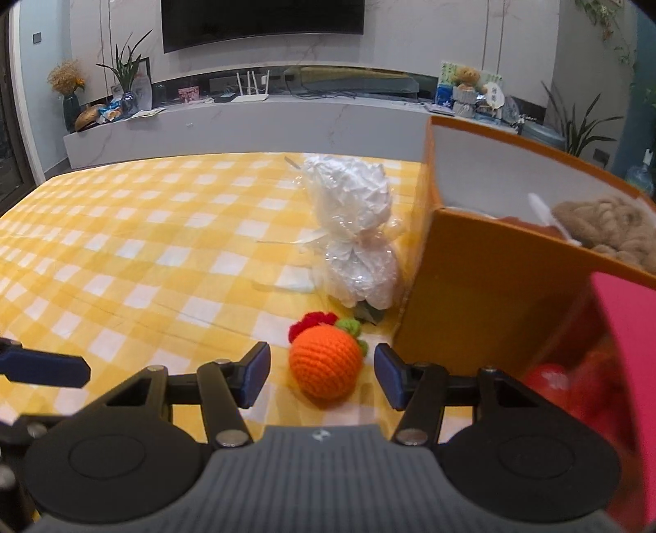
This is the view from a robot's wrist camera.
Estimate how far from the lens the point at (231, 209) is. Around 32.2cm.
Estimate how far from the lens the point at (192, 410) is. Around 15.8cm.
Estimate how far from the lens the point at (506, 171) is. Around 26.2cm.
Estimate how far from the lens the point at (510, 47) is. Around 110.2cm.
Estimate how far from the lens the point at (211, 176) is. Around 39.6cm.
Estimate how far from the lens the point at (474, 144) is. Around 25.7cm.
